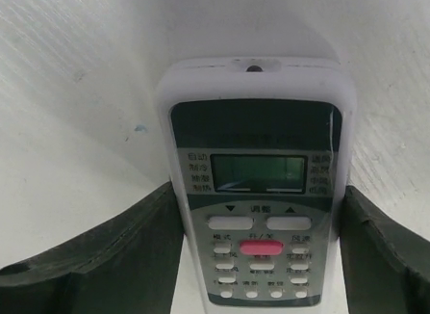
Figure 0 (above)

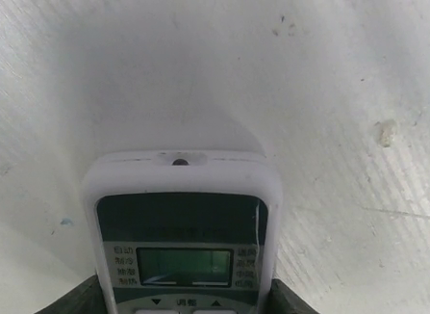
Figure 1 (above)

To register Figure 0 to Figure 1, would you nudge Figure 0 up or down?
down

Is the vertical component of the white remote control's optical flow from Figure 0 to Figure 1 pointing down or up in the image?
down

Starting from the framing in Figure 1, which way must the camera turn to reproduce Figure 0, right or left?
left

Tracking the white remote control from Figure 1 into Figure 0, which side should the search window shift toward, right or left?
right

